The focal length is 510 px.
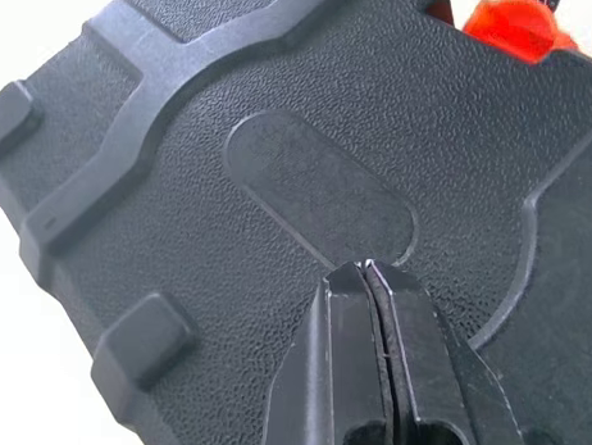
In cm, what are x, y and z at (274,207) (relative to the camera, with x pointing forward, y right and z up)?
(12.2, -0.5, 0.4)

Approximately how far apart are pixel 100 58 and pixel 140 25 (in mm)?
18

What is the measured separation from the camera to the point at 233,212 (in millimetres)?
125

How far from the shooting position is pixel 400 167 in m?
0.12

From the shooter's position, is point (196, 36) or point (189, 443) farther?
point (196, 36)

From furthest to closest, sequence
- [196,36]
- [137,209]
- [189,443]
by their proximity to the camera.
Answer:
[196,36] → [137,209] → [189,443]

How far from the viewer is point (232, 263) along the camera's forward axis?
0.388 ft

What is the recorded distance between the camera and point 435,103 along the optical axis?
12.4 centimetres

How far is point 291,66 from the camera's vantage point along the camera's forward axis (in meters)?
0.14

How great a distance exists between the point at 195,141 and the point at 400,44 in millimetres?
60

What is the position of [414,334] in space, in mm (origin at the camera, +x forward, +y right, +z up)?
(67, 16, -15)

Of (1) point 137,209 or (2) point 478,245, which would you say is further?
(1) point 137,209

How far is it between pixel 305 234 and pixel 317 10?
0.07 m

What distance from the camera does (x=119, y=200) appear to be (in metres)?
0.14

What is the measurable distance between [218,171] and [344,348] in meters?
0.08

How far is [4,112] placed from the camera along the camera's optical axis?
0.17 meters

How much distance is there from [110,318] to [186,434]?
37mm

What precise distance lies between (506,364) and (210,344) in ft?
0.20

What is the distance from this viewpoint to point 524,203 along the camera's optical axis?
0.11 meters

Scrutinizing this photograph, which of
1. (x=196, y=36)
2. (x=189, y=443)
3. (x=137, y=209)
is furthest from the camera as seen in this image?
(x=196, y=36)

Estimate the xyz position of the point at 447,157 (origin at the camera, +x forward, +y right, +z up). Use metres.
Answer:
(0.116, 0.035, 0.015)

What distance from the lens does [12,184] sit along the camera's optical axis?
15.9 centimetres

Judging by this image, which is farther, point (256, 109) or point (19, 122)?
point (19, 122)
